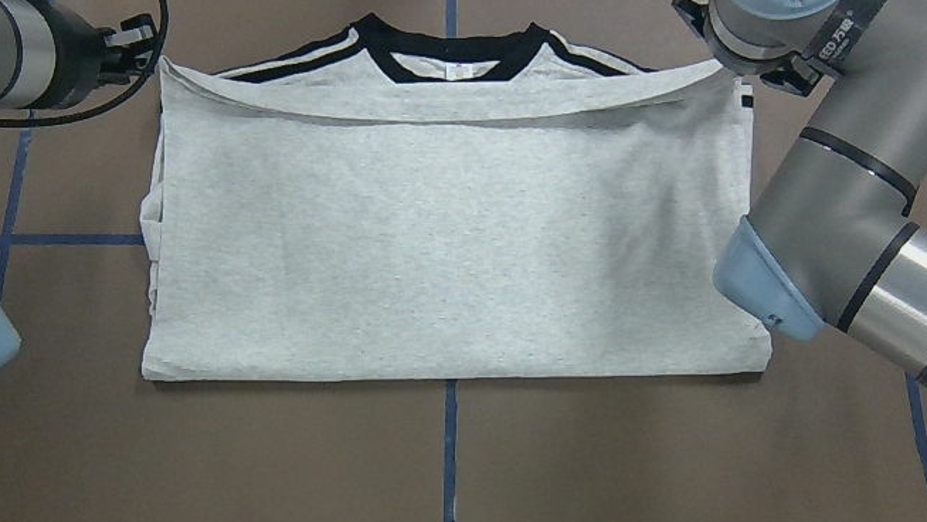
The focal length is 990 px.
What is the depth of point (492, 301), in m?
0.870
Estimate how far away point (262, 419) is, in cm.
83.7
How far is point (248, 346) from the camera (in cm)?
84.1
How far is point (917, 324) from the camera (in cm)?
55.4
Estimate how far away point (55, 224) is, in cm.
89.8
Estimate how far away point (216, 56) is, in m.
0.971
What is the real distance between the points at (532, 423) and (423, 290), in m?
0.154
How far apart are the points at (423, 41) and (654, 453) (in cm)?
46.2
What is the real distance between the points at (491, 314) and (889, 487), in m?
0.363
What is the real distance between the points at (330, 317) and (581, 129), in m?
0.297
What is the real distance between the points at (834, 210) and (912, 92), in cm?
7.5
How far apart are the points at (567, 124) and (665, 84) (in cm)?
9.7
